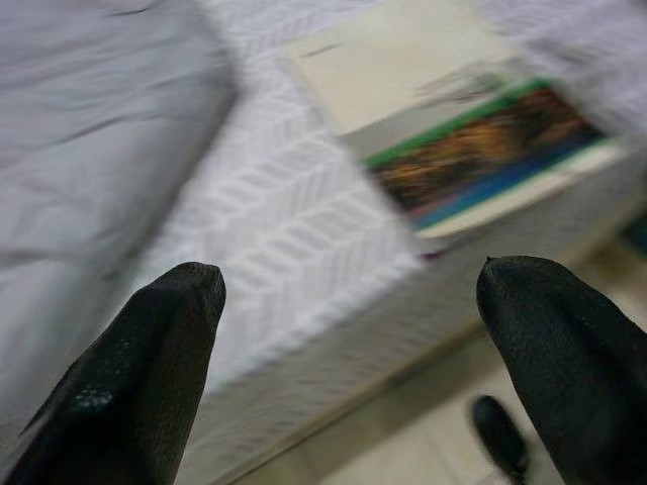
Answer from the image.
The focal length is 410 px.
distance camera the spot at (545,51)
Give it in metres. 0.38 metres
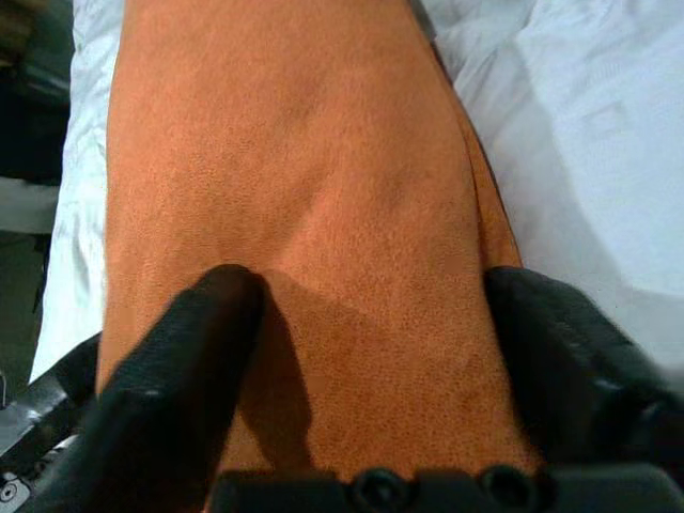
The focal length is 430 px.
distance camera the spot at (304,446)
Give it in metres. 0.09 metres
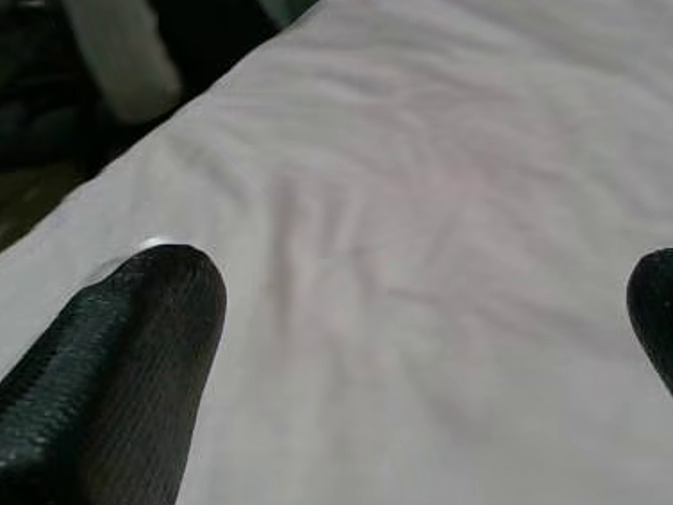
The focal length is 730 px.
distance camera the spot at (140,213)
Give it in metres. 0.61 metres
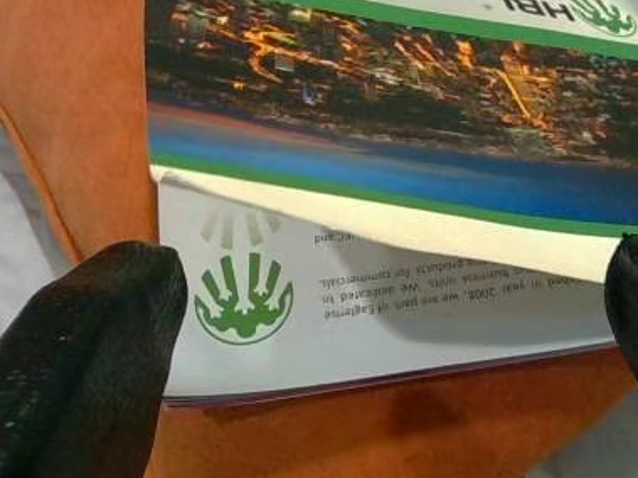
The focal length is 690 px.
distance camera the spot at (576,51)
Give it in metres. 0.21 metres
